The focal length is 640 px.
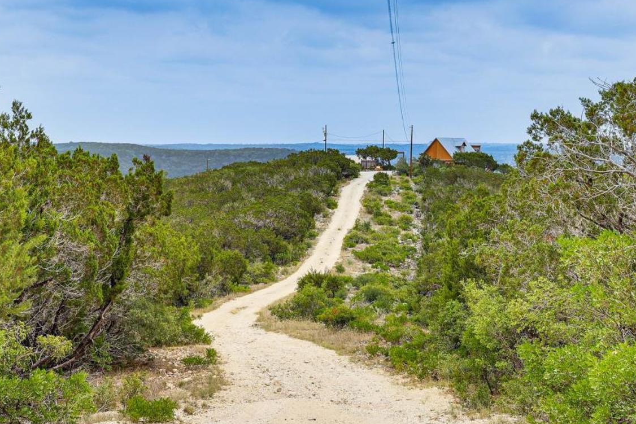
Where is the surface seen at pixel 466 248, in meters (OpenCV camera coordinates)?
(3.67, 0.89, 15.76)

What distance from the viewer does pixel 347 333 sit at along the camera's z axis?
73.9 feet

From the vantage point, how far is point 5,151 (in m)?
10.4

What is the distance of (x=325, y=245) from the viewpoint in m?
40.3

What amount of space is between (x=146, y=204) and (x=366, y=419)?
21.8 ft

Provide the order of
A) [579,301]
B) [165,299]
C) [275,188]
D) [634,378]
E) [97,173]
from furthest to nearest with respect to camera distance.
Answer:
1. [275,188]
2. [165,299]
3. [97,173]
4. [579,301]
5. [634,378]

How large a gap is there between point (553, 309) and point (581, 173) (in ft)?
7.20

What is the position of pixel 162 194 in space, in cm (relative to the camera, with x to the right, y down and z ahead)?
(-363, -43, 1511)

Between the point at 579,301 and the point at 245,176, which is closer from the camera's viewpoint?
the point at 579,301

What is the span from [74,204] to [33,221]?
197 cm

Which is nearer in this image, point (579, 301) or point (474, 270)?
point (579, 301)

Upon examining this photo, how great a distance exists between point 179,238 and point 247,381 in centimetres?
505

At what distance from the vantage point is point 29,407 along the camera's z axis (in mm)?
10037

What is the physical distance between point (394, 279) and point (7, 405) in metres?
22.7

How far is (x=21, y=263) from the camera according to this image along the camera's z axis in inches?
391

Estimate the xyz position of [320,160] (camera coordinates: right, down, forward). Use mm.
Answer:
(317, -5444, 66745)

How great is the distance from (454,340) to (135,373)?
7568 millimetres

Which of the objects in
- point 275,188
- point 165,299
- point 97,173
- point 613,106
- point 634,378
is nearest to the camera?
point 634,378

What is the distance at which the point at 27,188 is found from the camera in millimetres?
10862

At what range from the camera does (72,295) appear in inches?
504

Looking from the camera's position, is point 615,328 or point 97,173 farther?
point 97,173

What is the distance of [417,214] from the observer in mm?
48455

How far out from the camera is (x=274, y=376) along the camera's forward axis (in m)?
16.6
